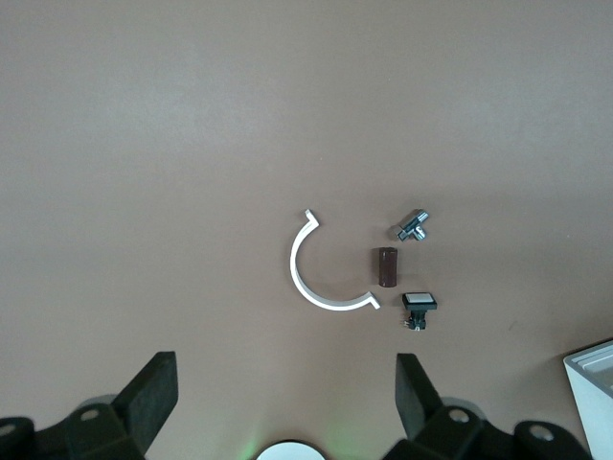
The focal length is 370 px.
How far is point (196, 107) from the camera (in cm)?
56.7
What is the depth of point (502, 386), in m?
0.674
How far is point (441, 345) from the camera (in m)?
0.656
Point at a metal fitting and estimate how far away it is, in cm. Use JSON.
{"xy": [409, 229], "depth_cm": 58.9}
